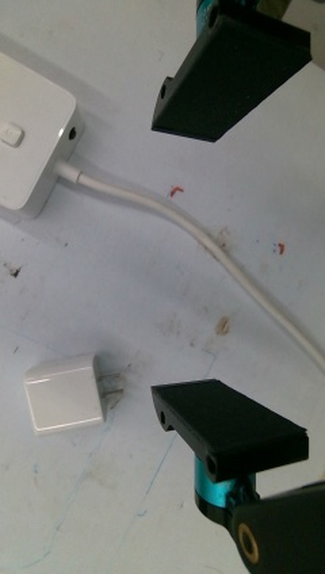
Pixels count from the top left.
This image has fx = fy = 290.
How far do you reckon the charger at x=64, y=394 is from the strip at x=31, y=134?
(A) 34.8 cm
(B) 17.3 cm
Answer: B
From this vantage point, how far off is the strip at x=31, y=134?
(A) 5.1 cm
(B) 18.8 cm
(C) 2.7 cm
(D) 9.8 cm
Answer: B
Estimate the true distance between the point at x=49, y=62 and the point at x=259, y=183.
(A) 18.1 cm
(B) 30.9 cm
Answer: A
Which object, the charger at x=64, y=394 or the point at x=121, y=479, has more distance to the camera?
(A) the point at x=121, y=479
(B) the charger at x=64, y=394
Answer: A
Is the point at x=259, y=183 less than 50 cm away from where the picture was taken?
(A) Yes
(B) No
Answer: A
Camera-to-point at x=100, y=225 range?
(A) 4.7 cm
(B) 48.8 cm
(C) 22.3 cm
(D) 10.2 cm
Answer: C
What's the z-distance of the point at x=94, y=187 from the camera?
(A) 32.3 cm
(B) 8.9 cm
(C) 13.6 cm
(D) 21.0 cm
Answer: D
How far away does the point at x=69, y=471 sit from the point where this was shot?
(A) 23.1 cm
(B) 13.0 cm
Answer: A
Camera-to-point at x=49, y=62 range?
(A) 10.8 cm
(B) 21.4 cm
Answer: B
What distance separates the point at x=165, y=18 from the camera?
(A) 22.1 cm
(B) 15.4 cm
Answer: A
